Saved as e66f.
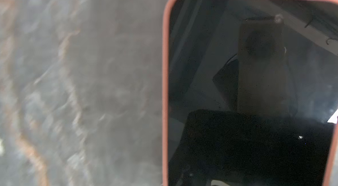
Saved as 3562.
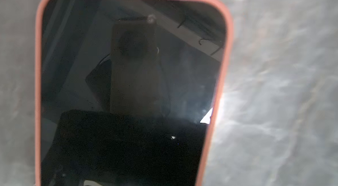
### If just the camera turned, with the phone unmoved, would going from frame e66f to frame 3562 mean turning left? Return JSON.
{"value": "no"}

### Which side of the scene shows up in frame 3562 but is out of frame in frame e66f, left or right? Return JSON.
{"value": "right"}

